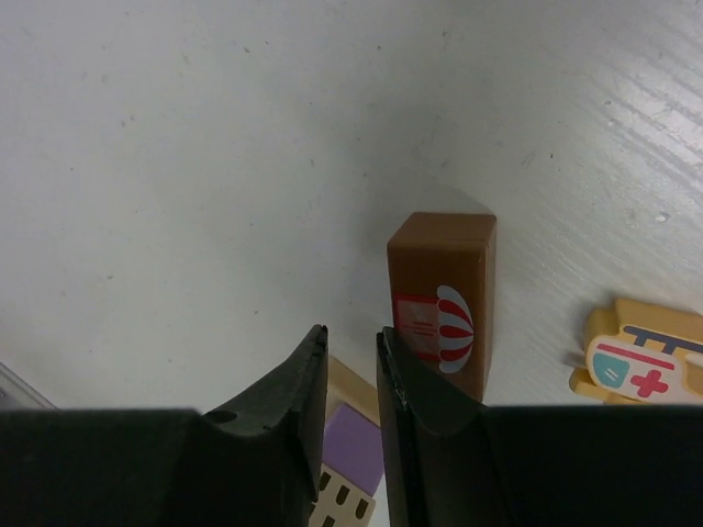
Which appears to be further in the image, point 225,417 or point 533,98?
point 533,98

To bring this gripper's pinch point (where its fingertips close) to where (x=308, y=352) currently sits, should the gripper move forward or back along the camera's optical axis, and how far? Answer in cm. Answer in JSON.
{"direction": "back", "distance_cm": 3.4}

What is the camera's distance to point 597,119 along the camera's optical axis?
11.9 cm

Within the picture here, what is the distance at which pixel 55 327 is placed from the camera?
0.29m

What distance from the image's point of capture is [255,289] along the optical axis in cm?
20.2

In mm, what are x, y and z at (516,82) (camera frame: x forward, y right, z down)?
(123, 46, -53)

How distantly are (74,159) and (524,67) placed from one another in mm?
208

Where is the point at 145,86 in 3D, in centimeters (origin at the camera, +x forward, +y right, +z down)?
(17.4, -8.6, -7.4)

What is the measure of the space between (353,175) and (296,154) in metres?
0.02

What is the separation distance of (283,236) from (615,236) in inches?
4.75

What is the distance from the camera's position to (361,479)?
6.61 inches

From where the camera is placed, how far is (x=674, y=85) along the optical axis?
0.11m

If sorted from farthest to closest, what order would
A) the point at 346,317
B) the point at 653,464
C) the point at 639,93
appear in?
1. the point at 346,317
2. the point at 639,93
3. the point at 653,464

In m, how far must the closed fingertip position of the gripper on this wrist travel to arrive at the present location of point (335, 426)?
0.05

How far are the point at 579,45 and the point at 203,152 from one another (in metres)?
0.14

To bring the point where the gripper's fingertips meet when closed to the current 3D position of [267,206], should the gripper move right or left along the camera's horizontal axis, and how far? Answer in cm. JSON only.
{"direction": "left", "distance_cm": 3.5}

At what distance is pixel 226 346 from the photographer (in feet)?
0.76

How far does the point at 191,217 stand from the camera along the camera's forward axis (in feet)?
0.65

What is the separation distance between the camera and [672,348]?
125mm

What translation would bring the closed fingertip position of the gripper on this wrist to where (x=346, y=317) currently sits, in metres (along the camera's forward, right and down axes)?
(0.039, -0.002, -0.001)

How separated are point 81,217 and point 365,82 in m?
0.18

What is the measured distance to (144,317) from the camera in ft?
0.81

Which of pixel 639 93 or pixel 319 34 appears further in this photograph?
pixel 319 34

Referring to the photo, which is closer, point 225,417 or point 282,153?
point 225,417

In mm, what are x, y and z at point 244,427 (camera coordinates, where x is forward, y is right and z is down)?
(66, -17, 25)

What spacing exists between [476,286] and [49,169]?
224 millimetres

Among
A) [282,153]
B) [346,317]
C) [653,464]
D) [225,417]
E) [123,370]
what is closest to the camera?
[653,464]
